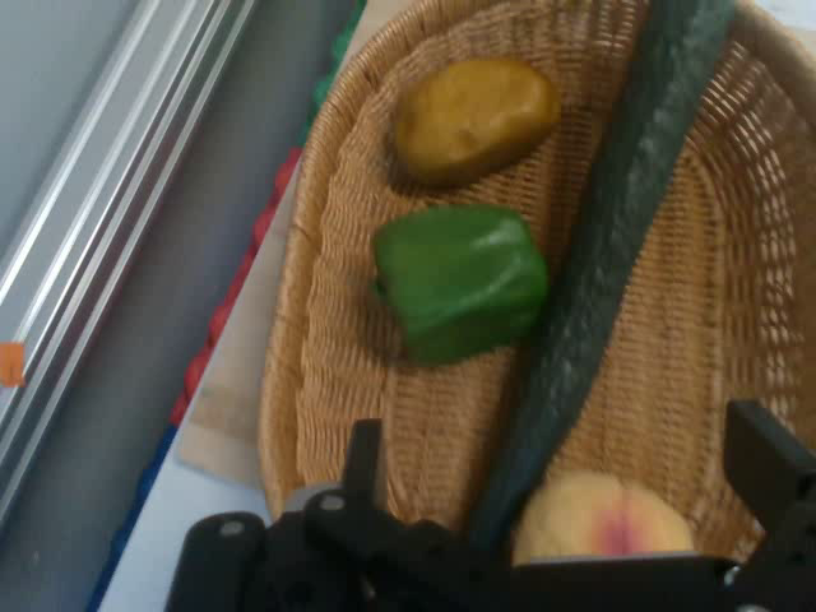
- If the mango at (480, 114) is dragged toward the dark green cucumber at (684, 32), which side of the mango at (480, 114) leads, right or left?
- Right.
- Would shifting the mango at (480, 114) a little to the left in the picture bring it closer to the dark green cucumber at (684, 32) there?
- No.
